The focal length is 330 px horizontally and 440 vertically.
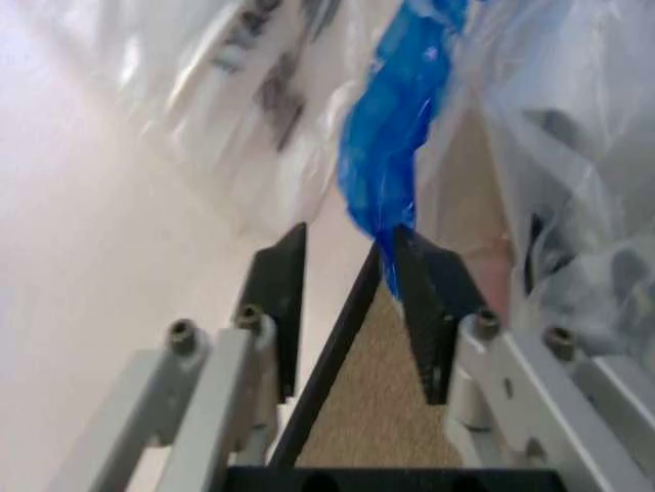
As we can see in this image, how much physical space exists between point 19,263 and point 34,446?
0.106 m

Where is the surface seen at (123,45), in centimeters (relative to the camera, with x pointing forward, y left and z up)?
(18.9, 11.6, 8.7)

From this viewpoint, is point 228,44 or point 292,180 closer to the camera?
point 228,44

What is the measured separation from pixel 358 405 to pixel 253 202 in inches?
11.53

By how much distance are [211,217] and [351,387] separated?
0.943 feet

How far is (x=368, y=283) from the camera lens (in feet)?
1.581

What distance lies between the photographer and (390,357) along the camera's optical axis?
464 millimetres

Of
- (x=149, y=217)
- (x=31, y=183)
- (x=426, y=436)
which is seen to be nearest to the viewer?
(x=31, y=183)

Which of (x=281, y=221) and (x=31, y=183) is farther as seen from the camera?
(x=281, y=221)

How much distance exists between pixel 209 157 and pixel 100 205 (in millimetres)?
76

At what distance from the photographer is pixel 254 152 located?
258 millimetres

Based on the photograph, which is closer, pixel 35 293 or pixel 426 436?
pixel 35 293

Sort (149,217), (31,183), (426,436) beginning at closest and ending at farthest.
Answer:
(31,183) → (149,217) → (426,436)

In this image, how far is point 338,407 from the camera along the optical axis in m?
0.474

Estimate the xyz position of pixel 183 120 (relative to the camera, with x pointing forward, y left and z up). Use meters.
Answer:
(0.218, 0.093, 0.063)

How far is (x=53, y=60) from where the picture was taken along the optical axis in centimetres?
18.8

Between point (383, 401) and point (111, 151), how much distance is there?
1.240 feet

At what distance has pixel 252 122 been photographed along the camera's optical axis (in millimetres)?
251

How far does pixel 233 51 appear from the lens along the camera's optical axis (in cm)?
22.9

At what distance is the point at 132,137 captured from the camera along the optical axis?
8.90 inches

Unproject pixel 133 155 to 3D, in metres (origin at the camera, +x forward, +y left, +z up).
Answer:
(0.229, 0.133, 0.049)

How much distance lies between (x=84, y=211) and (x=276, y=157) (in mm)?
137

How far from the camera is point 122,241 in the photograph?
0.240 meters
